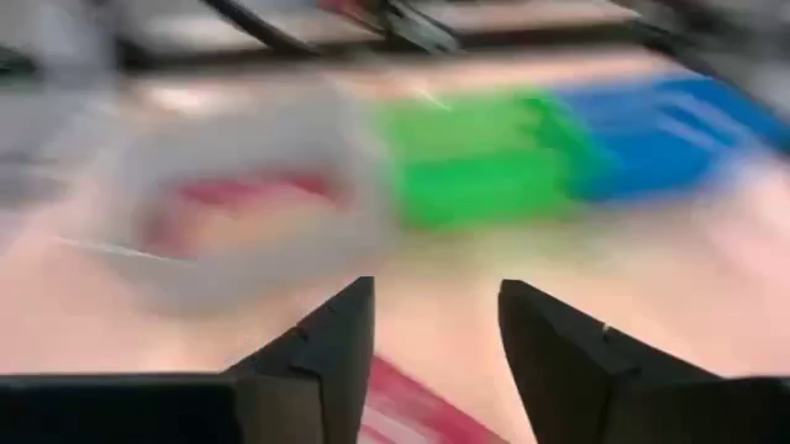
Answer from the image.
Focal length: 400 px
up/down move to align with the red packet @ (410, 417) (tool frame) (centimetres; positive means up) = -11
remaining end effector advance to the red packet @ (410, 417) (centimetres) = 6
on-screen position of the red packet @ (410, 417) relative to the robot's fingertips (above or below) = below
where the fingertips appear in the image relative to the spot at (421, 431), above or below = above
